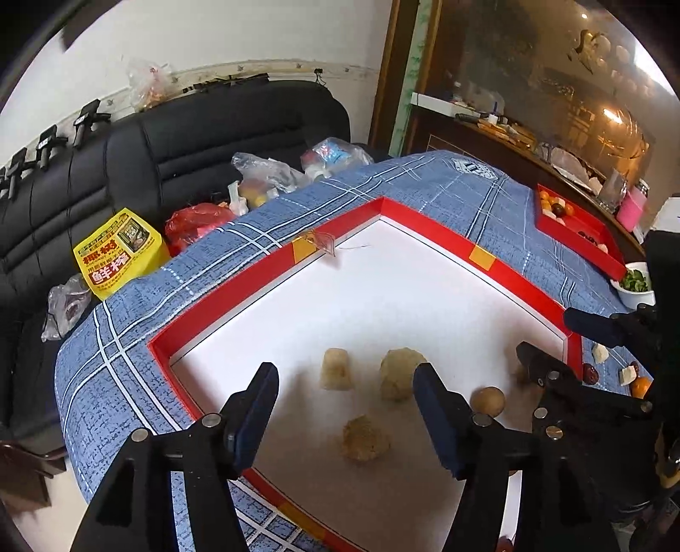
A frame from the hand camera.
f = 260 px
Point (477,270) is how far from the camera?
9.6 in.
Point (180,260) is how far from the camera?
7.6 in.
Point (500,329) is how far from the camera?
7.9 in.
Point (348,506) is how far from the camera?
4.2 in.
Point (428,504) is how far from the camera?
4.3 in.
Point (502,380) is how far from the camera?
6.5 in.
